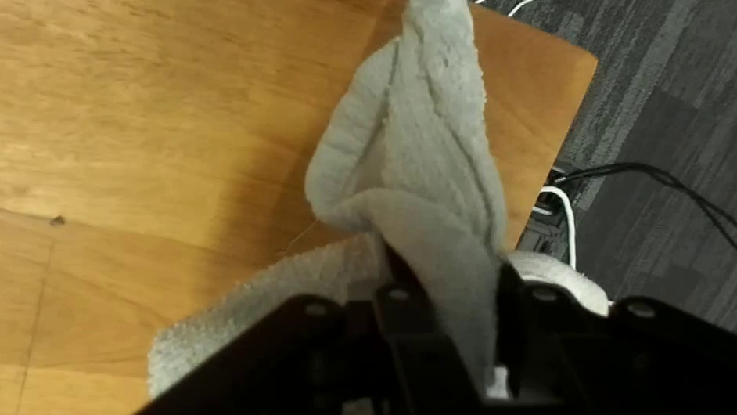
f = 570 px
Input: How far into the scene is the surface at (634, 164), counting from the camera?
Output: Roughly 65.8 in.
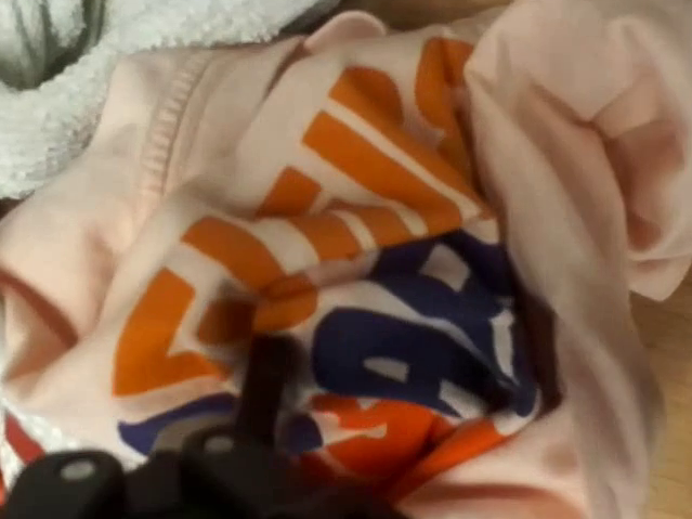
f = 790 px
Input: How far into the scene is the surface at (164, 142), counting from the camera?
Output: Roughly 6.6 in.
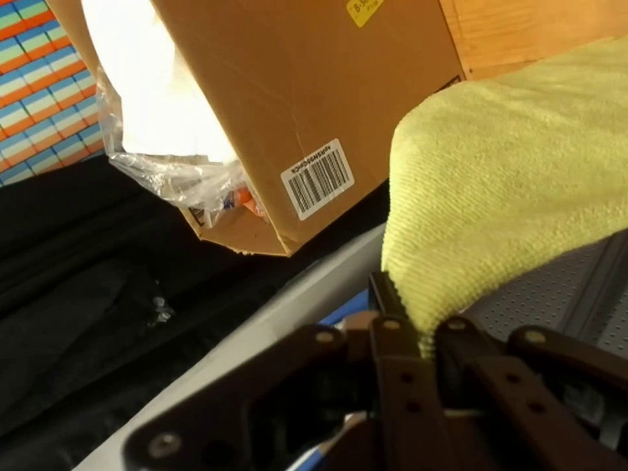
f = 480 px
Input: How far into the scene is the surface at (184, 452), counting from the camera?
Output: Roughly 3.3 in.
